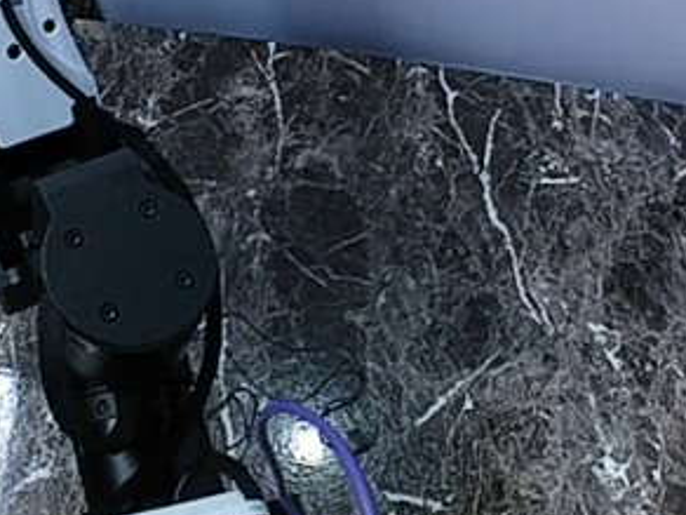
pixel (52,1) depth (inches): 12.0
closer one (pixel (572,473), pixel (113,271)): pixel (113,271)
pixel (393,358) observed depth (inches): 21.9
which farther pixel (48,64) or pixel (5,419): pixel (5,419)
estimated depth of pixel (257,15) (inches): 30.2
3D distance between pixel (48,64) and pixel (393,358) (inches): 12.9
